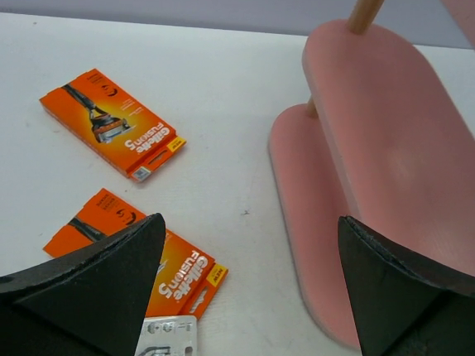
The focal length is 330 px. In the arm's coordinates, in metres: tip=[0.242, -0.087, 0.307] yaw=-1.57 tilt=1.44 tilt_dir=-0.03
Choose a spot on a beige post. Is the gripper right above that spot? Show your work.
Beige post: pixel (367, 17)
Going straight down, the gripper lands at: (206, 319)
Gap right in the image ≈ 0.151 m
Gap up in the image ≈ 0.329 m
Image right, in the arm's axes = (cos(yaw), sin(yaw)) = (cos(-1.57), sin(-1.57)) = (0.001, -1.000)
Image up, in the arm's axes = (-sin(yaw), cos(yaw)) = (1.000, 0.001)
Move = gap right × image right + gap up × image up = 0.151 × (0.001, -1.000) + 0.329 × (1.000, 0.001) = (0.329, -0.151) m
New position = tip + move = (0.242, -0.087) + (0.329, -0.151) = (0.571, -0.238) m
Distance to move = √(0.329² + (-0.151)²) = 0.362 m
Lined up (within 0.02 m)? 0.362 ≥ 0.02, so no
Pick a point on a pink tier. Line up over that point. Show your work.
Pink tier: pixel (400, 150)
Going straight down, the gripper lands at: (206, 319)
Gap right in the image ≈ 0.171 m
Gap up in the image ≈ 0.144 m
Image right, in the arm's axes = (cos(yaw), sin(yaw)) = (cos(-1.57), sin(-1.57)) = (0.001, -1.000)
Image up, in the arm's axes = (-sin(yaw), cos(yaw)) = (1.000, 0.001)
Move = gap right × image right + gap up × image up = 0.171 × (0.001, -1.000) + 0.144 × (1.000, 0.001) = (0.144, -0.171) m
New position = tip + move = (0.242, -0.087) + (0.144, -0.171) = (0.386, -0.258) m
Distance to move = √(0.144² + (-0.171)²) = 0.224 m
Lined up before the move (within 0.02 m)? 0.224 ≥ 0.02, so no
